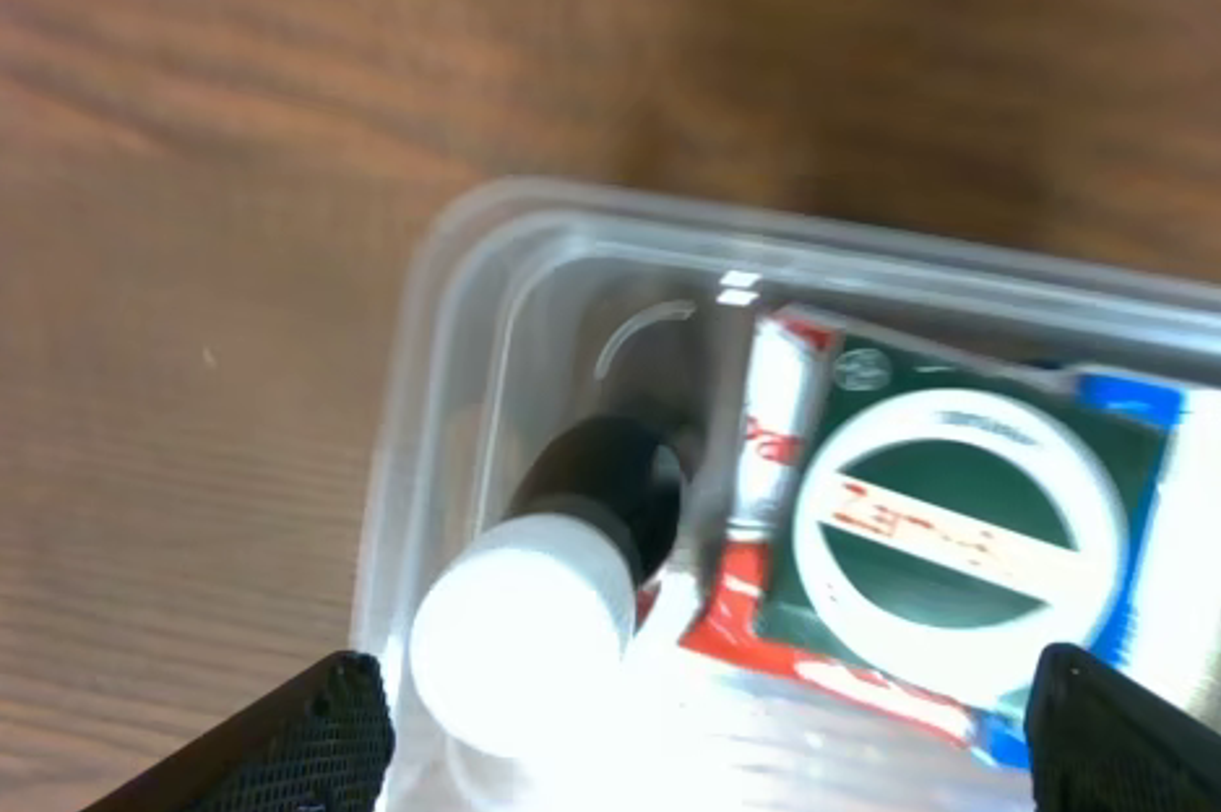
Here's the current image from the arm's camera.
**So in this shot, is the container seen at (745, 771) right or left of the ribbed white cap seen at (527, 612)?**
Right.

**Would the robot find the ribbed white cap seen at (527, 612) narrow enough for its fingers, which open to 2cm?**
No.

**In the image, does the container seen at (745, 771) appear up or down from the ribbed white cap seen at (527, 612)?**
Down.

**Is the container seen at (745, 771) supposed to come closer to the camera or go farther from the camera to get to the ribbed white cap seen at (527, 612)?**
Closer.

